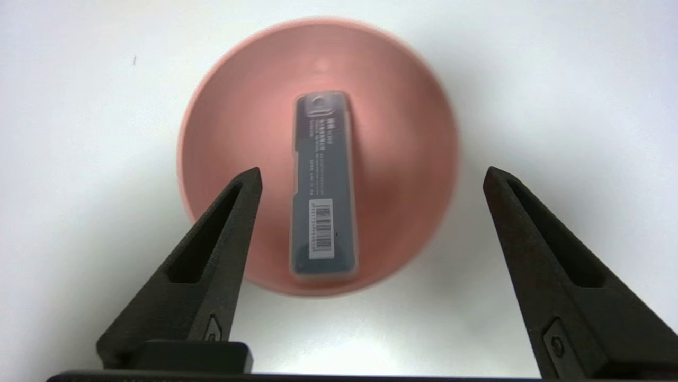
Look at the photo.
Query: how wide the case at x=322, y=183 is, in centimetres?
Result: Somewhere near 3.4 cm.
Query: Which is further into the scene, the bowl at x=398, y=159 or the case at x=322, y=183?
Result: The bowl, I'd say.
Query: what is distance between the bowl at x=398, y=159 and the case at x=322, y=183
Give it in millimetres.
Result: My estimate is 66 mm.
